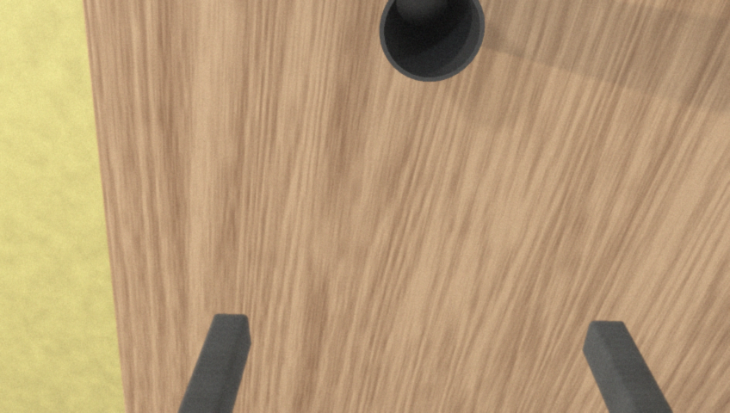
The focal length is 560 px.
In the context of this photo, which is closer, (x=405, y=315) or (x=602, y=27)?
(x=602, y=27)

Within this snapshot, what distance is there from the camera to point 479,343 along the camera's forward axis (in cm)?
62.1

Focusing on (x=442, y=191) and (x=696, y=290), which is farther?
(x=696, y=290)

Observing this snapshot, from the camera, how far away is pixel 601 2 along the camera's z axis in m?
0.434

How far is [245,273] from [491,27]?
334 millimetres

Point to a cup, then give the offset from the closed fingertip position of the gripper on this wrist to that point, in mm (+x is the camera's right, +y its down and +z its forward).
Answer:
[431,36], offset (38, -156, 293)

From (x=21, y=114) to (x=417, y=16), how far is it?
144.6 cm

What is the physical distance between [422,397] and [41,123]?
4.440 ft

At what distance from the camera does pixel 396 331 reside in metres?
0.615

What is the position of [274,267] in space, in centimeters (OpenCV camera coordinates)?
(-9.3, 6.2, 57.4)

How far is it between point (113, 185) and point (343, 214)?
0.218 meters

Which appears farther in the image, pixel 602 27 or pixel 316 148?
pixel 316 148

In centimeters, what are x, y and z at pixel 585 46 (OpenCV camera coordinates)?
(17.8, -12.8, 45.2)

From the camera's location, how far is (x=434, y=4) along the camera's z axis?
435 mm

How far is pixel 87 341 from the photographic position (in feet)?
6.364

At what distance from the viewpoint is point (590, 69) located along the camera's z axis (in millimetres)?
461

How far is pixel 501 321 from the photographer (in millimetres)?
604

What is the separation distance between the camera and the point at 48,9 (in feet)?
4.495
